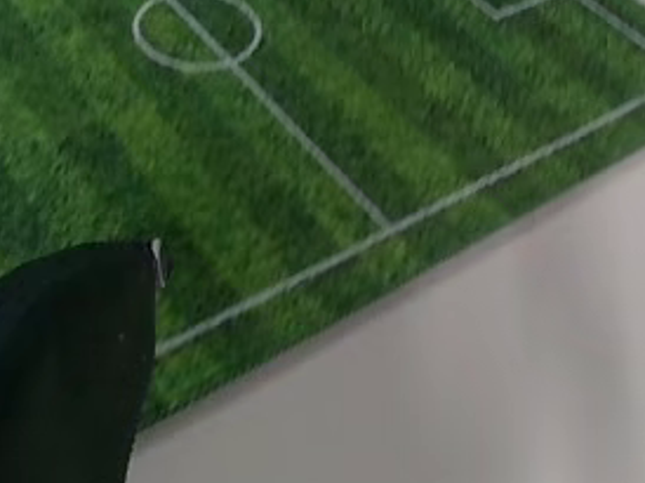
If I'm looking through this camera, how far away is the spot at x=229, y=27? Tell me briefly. The spot at x=229, y=27 has a depth from the camera of 26.7 centimeters.
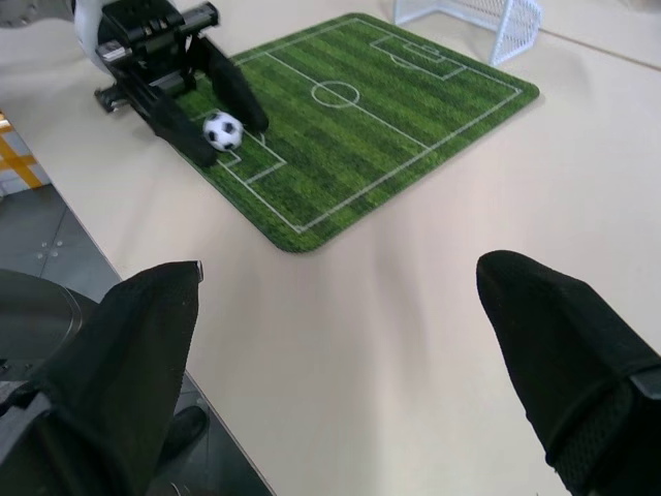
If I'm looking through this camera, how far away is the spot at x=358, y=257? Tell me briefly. The spot at x=358, y=257 has a depth from the camera of 20.7 centimeters.
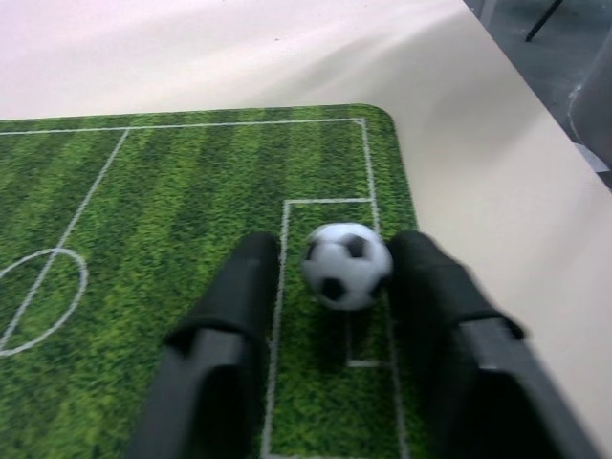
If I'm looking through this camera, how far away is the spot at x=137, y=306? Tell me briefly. The spot at x=137, y=306 has a depth from the camera of 11.9 centimeters.
